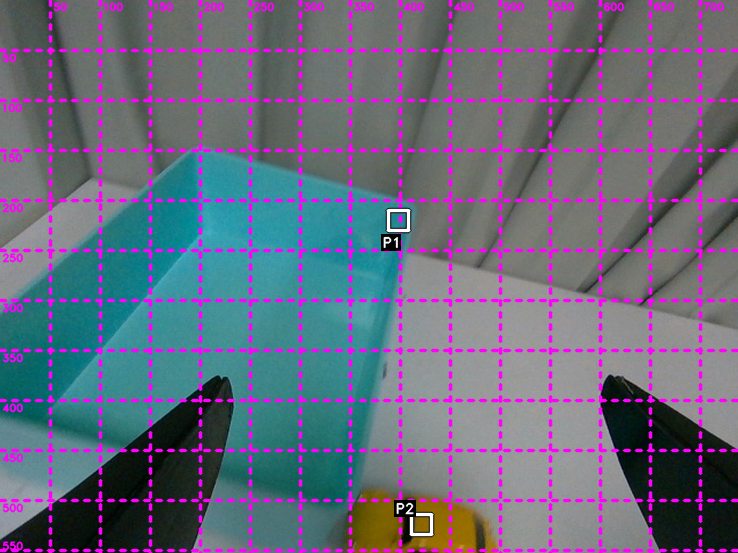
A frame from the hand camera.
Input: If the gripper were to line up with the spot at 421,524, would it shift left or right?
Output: Right for the spot at 421,524.
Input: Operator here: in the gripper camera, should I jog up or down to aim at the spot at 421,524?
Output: That's a move down.
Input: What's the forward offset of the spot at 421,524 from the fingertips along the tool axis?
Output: Roughly 10.0 cm ahead of the tips.
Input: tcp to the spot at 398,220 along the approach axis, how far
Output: 36.4 cm ahead.
